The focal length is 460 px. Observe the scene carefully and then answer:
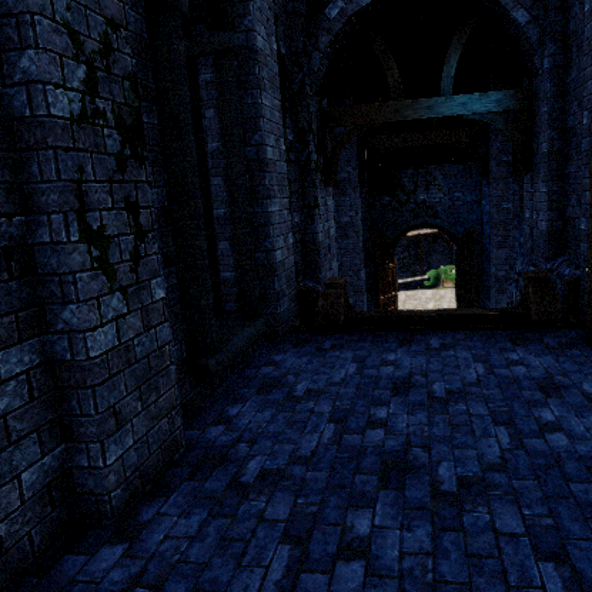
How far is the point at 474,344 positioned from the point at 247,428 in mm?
3265

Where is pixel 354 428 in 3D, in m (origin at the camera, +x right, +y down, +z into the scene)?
(0.55, 1.19, 4.17)

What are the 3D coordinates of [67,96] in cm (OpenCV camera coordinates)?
(-137, -123, 288)

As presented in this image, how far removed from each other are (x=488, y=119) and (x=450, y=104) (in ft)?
2.83

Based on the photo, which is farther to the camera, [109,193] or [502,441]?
[502,441]

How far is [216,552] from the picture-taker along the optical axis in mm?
2942

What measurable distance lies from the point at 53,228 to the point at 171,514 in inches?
80.7

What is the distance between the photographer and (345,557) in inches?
108

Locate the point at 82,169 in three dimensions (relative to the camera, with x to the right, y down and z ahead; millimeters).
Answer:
(-1328, -812, 2994)

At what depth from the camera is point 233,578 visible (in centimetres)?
273

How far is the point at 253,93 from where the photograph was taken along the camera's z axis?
618 centimetres

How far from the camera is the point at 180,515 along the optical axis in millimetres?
3326

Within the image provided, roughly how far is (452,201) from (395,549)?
653 inches

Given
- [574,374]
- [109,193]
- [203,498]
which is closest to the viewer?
[109,193]

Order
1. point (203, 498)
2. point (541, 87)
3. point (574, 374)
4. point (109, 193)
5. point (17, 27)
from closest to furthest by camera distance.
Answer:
point (17, 27) < point (109, 193) < point (203, 498) < point (574, 374) < point (541, 87)

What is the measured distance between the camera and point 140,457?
357 cm

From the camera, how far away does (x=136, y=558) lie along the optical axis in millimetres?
2992

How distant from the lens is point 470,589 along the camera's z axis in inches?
95.1

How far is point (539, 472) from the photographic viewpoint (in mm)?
3237

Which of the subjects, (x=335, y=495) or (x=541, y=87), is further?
(x=541, y=87)

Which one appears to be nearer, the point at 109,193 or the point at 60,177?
the point at 60,177

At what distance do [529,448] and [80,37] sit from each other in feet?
14.3

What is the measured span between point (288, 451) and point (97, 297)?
1960 mm
